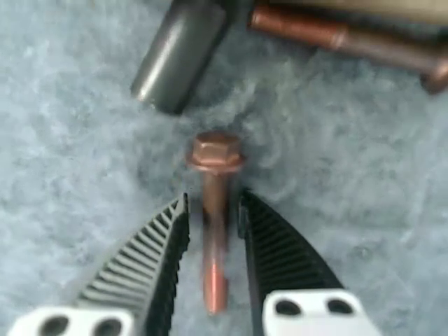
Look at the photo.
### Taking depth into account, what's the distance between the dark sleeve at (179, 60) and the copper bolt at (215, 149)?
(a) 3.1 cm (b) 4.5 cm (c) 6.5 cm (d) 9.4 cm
a

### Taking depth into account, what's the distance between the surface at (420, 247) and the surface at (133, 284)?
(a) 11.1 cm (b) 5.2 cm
a

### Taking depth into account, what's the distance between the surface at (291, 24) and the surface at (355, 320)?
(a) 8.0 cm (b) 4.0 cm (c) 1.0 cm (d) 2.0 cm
a

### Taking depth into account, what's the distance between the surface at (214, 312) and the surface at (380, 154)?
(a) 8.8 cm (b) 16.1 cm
a

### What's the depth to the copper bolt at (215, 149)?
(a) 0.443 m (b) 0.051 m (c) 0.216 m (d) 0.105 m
d

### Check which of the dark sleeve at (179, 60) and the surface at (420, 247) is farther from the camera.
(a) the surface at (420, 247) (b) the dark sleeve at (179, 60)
a

